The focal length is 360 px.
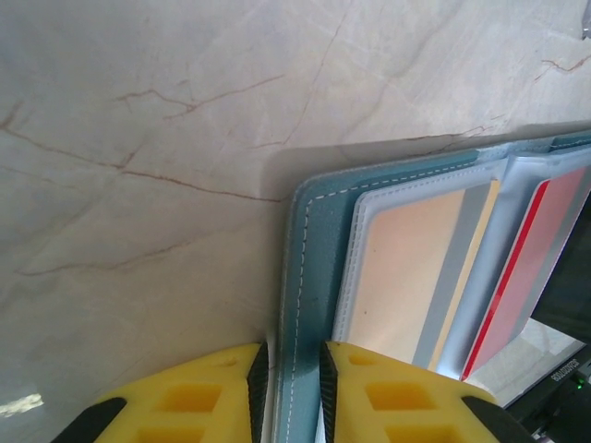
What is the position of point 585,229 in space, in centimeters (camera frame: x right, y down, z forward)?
(13.0, 0.3, 15.8)

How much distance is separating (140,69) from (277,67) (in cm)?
2.2

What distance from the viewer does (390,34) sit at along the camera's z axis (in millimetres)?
71

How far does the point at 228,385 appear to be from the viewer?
6.7cm

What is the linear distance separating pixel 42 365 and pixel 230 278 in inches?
1.41

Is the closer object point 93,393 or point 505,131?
point 93,393

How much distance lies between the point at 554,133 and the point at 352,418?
0.407 ft

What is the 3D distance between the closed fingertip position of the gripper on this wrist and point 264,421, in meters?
0.023

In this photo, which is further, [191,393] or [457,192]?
[457,192]

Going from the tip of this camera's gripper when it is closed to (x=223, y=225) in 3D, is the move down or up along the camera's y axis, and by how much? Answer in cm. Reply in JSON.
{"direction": "up", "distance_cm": 3.5}

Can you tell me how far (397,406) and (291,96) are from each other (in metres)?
0.062

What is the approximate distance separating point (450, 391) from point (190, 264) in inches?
2.06

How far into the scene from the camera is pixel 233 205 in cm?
6.9

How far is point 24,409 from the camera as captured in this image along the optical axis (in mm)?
64

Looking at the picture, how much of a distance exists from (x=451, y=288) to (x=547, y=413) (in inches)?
11.97

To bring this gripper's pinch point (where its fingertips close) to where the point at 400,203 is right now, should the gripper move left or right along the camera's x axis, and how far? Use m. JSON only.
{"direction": "right", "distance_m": 0.024}

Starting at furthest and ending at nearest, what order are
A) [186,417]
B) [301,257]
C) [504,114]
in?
[504,114], [301,257], [186,417]

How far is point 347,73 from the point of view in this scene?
0.069 m

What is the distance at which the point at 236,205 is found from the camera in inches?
2.72

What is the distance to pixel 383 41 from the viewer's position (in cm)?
7.1

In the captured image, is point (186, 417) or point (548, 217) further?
point (548, 217)

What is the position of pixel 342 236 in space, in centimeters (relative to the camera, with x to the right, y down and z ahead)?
(1.1, 0.3, 7.9)

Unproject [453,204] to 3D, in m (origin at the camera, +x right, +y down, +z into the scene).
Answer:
(0.043, -0.005, 0.095)

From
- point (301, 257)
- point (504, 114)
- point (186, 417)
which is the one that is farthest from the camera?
point (504, 114)

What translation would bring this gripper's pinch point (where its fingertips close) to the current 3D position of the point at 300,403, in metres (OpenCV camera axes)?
(0.002, 0.015, 0.006)

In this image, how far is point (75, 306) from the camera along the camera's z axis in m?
0.061

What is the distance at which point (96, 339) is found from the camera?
6.5 cm
